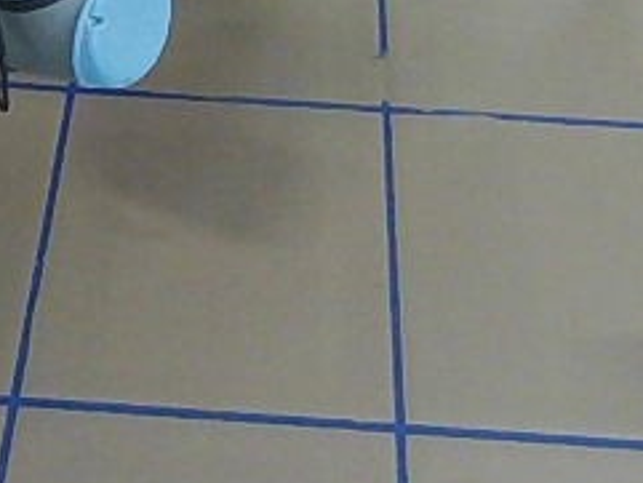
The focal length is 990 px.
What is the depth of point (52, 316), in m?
1.081
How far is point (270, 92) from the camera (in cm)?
125.7
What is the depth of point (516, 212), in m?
1.156
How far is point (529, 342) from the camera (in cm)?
106.0
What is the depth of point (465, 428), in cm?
100.8
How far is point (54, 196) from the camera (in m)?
1.167
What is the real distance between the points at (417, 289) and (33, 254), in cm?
43.4
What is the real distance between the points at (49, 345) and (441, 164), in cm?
51.0
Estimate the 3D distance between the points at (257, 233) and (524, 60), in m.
0.440
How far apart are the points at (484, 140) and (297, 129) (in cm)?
23.0
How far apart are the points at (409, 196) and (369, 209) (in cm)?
5.3
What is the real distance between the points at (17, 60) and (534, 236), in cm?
63.6
